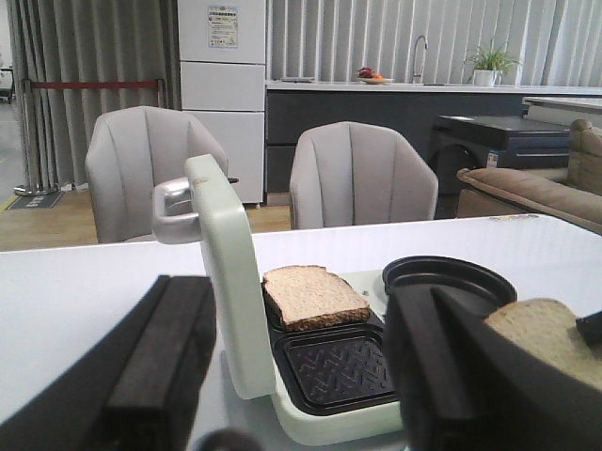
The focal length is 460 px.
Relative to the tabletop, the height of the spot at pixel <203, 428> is zero millimetres.
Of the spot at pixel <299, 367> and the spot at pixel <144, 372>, the spot at pixel <144, 372> is higher.
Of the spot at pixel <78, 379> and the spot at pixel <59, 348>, the spot at pixel <59, 348> is lower.
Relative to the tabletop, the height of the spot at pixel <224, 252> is two hundred sixteen millimetres.
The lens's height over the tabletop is three hundred forty-two millimetres.
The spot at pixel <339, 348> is fifty-three millimetres above the tabletop.
